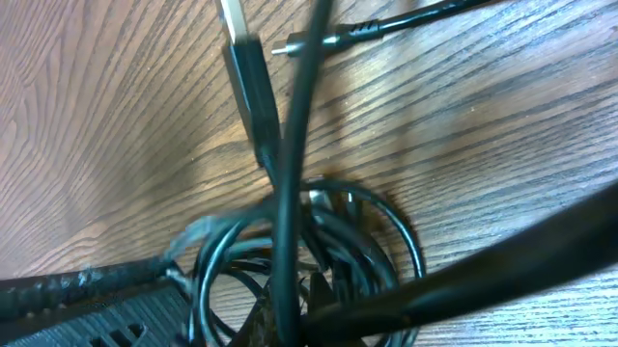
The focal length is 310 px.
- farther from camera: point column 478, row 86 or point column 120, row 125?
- Point column 120, row 125.
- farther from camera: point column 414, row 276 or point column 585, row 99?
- Point column 414, row 276.
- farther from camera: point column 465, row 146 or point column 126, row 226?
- Point column 126, row 226.
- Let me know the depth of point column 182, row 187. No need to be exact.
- 19cm.
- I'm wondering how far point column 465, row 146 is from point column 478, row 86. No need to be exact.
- 2cm.
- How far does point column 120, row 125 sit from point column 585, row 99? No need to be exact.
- 24cm.
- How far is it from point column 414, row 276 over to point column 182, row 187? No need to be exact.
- 14cm.
